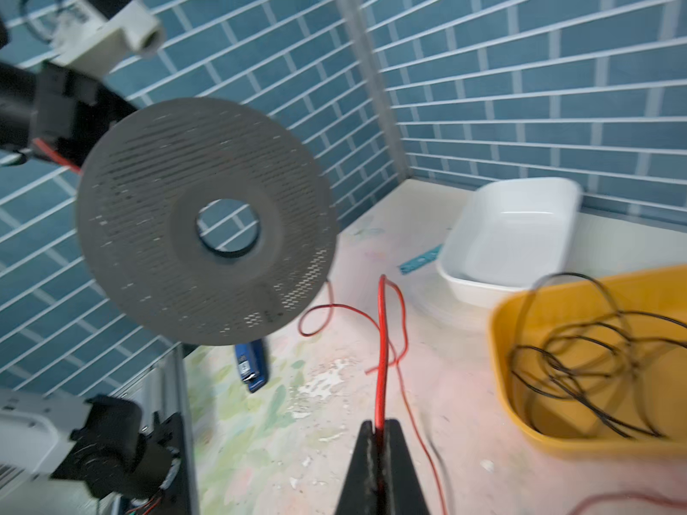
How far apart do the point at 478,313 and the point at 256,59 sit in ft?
2.080

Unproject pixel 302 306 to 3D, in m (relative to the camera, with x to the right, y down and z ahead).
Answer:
(-0.039, 0.048, 0.304)

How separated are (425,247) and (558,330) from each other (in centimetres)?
28.3

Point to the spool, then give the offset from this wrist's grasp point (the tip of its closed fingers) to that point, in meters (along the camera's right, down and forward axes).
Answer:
(136, 232), offset (-0.165, -0.071, 0.151)

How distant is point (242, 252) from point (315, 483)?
27.6 centimetres

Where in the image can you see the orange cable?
(386, 348)

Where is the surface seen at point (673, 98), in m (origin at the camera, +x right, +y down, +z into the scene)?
(0.405, -0.185, 0.318)

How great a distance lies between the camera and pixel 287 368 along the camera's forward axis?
20.19 inches

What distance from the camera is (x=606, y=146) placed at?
1.327ft

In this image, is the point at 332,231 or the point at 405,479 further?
the point at 332,231

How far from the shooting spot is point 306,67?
0.685 meters

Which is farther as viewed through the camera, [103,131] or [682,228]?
[682,228]

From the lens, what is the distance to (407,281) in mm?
528

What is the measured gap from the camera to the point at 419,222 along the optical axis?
64.8 centimetres

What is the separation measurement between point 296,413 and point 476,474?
25.9 centimetres

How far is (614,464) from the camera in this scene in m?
0.230

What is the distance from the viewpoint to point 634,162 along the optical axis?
0.384 meters

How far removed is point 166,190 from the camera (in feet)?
0.801

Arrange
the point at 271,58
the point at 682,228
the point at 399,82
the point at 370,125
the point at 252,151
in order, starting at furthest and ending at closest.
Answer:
the point at 370,125 → the point at 399,82 → the point at 271,58 → the point at 682,228 → the point at 252,151
